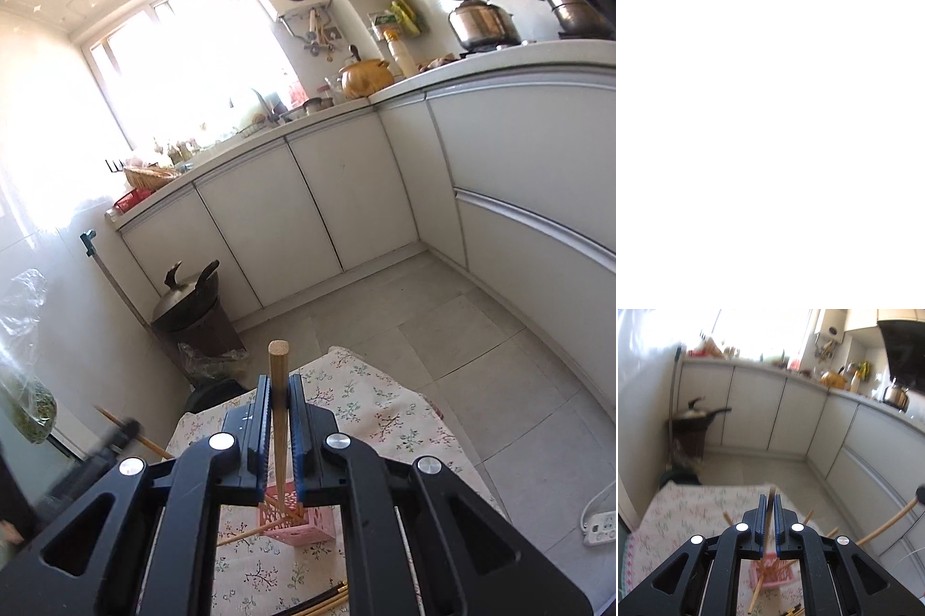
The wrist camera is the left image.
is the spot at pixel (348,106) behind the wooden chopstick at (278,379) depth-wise yes
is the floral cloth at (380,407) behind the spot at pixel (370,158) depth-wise no
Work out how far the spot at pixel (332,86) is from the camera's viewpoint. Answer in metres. 1.162 metres
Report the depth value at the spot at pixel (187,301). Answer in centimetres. 93.0 centimetres
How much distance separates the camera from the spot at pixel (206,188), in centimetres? 103.7 centimetres
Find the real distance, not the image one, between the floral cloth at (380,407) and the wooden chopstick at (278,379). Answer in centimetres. 41.8 centimetres
